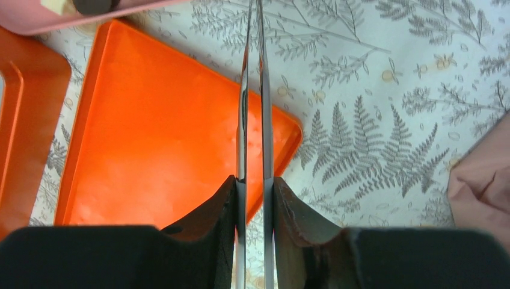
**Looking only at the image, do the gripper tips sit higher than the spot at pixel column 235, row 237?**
yes

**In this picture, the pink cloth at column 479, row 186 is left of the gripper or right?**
right

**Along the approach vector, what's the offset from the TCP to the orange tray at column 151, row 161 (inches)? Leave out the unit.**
3

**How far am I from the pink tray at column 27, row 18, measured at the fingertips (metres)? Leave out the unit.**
0.26

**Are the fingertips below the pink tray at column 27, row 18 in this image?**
yes

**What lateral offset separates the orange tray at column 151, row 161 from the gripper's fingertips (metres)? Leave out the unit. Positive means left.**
0.11

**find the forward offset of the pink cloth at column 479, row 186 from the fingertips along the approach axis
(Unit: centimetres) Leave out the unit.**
4

